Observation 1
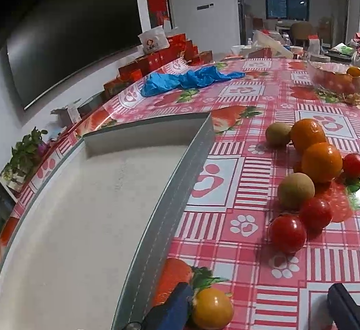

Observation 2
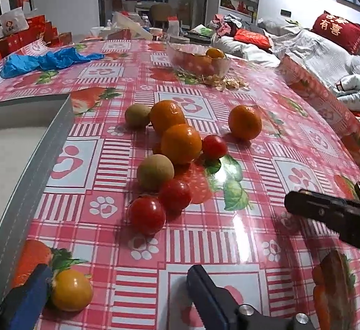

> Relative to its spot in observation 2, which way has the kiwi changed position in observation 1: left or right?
Right.
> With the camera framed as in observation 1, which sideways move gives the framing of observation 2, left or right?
Right.
